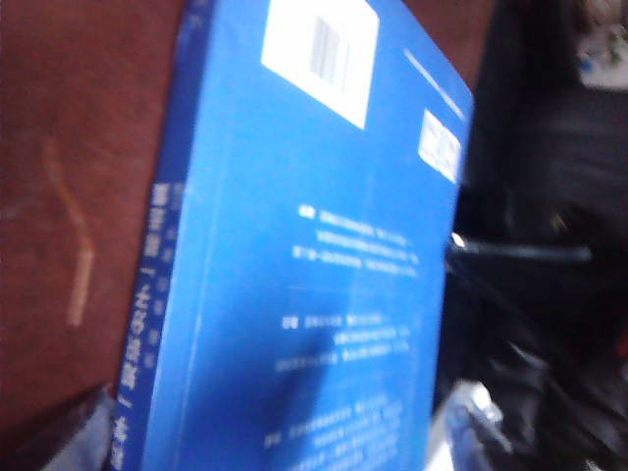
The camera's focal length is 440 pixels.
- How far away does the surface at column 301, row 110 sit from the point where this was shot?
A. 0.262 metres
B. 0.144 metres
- B
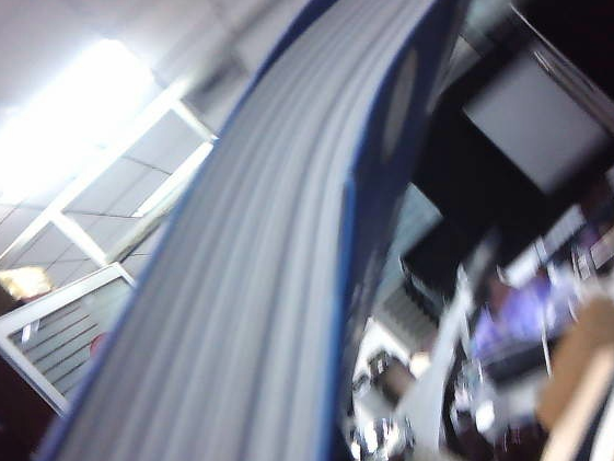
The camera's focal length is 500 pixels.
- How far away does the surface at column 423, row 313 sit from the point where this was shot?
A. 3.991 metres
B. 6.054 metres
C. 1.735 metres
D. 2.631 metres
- D
